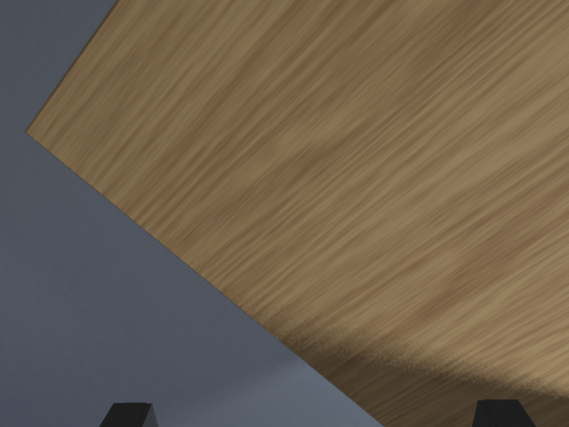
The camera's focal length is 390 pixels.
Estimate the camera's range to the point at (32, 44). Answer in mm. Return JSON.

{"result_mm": 918}

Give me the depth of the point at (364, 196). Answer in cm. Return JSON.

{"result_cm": 19.4}

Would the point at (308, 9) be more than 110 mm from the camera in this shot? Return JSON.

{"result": true}

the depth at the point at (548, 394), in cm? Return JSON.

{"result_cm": 23.5}

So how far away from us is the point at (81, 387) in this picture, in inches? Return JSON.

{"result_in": 54.1}

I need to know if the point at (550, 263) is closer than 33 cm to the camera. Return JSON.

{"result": true}

